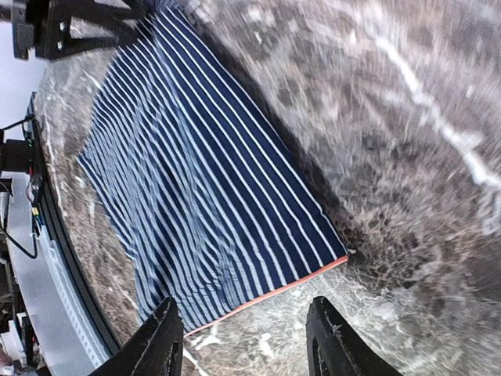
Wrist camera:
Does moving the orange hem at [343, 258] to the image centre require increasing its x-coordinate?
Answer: no
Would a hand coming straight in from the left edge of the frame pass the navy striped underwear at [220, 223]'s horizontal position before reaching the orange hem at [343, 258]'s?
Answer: yes
